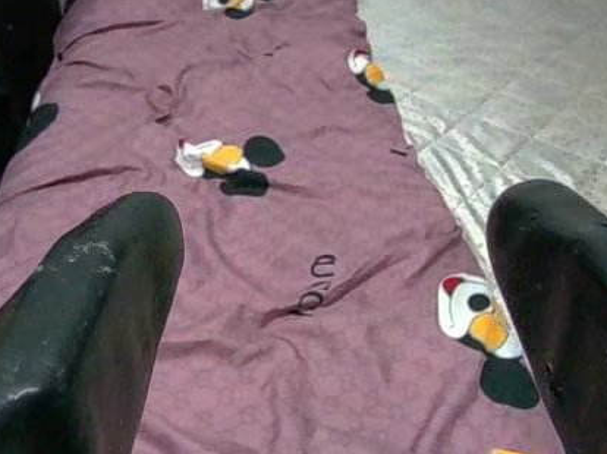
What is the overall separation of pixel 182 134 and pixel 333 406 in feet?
1.27

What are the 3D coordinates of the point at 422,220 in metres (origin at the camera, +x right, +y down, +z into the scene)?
(0.120, -0.007, 0.607)

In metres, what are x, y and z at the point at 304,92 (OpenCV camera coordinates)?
(0.000, -0.180, 0.791)

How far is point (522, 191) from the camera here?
3.76 inches

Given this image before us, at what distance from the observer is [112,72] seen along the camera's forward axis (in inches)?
31.22

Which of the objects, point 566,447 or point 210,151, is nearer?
point 566,447

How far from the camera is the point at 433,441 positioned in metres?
0.43

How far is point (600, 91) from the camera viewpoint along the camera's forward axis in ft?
2.98

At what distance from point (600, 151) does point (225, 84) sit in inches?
19.74

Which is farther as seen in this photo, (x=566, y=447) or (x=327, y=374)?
(x=327, y=374)

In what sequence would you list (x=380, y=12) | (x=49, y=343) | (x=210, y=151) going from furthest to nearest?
(x=380, y=12) → (x=210, y=151) → (x=49, y=343)

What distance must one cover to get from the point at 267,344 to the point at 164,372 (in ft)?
0.27

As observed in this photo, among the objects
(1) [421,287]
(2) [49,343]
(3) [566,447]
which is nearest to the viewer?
(2) [49,343]

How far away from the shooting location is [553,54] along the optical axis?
100.2 cm

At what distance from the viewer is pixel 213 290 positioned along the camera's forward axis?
525 millimetres

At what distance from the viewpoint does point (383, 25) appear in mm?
1043

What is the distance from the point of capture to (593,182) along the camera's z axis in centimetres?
72.1

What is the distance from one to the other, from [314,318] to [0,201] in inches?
14.25

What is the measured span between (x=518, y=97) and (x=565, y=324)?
34.06 inches

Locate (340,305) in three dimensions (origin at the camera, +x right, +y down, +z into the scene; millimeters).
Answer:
(32, 67, 521)

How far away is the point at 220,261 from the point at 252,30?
49.7 cm

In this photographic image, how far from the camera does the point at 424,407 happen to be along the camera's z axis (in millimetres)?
452

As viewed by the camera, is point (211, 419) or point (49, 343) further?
point (211, 419)
